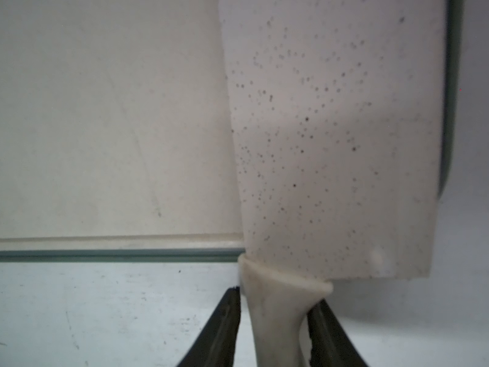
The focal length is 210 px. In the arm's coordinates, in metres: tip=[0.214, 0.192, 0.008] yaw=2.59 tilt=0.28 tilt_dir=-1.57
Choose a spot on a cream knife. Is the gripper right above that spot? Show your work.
Cream knife: pixel (333, 142)
Spot straight below the gripper: (268, 300)
Error right in the picture ≈ 0.024 m
Error up in the picture ≈ 0.069 m
Picture right, in the arm's axes = (cos(yaw), sin(yaw)) = (cos(2.59), sin(2.59)) = (-0.852, 0.524)
Picture up, in the arm's axes = (-sin(yaw), cos(yaw)) = (-0.524, -0.852)
Move = error right × picture right + error up × picture up = 0.024 × (-0.852, 0.524) + 0.069 × (-0.524, -0.852) = (-0.057, -0.046) m
New position = tip + move = (0.214, 0.192) + (-0.057, -0.046) = (0.157, 0.146) m
Distance to move = √((-0.057)² + (-0.046)²) = 0.073 m
Lined up (within 0.02 m)? 0.073 ≥ 0.02, so no
